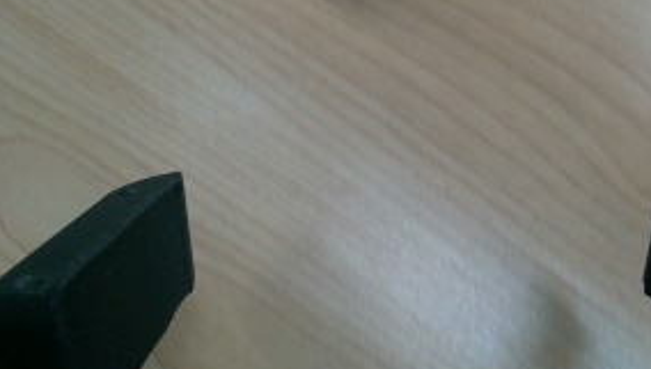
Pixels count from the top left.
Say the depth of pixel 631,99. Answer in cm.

It's roughly 13.6cm from the lens.

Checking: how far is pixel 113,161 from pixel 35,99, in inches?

About 1.3in.

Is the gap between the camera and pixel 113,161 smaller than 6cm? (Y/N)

N

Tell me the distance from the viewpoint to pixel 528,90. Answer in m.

About 0.139m from the camera.

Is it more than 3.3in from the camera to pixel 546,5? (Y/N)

Y

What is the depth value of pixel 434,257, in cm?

11.9cm or so.

